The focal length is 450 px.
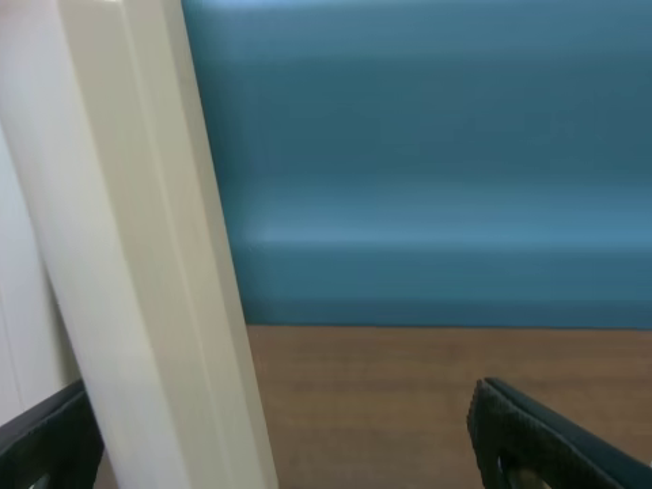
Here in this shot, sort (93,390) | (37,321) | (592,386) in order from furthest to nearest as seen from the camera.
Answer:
1. (592,386)
2. (37,321)
3. (93,390)

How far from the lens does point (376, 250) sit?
0.098 metres

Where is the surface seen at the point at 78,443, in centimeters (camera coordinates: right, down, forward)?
(-5.1, 4.1, 8.7)

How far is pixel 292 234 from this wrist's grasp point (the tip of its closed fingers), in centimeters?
3.8

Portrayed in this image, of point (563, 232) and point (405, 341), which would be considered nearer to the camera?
point (563, 232)

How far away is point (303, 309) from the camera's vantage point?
3.98 inches

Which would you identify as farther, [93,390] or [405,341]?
[405,341]

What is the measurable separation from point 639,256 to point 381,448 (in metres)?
0.252

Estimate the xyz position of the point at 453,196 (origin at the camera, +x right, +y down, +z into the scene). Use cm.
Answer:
(2.7, -1.0, 9.8)

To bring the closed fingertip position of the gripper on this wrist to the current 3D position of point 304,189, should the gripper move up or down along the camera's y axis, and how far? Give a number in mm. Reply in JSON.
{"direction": "up", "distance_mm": 47}

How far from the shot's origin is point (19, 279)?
93mm

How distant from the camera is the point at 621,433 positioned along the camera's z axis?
1.055ft

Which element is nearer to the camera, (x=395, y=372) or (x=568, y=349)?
(x=395, y=372)

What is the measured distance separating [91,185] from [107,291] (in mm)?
16

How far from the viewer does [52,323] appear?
0.320ft

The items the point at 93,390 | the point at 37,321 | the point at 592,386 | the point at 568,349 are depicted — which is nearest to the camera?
the point at 93,390

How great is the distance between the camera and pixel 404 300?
0.100m

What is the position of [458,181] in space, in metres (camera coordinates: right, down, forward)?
(0.028, -0.013, 0.098)

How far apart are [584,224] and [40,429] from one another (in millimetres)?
114

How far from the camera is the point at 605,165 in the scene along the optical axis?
0.319ft

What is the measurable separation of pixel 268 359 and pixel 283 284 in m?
0.299

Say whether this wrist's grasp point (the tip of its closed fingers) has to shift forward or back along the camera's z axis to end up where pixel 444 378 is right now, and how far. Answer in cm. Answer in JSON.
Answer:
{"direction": "forward", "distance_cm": 26.7}

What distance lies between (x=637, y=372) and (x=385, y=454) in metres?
0.220

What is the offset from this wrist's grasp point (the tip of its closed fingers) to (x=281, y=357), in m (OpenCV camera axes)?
(-0.030, 0.063, 0.285)

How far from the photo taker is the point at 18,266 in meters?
0.093

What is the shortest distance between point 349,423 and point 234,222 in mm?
267

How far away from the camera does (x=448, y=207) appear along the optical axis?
9.8 centimetres
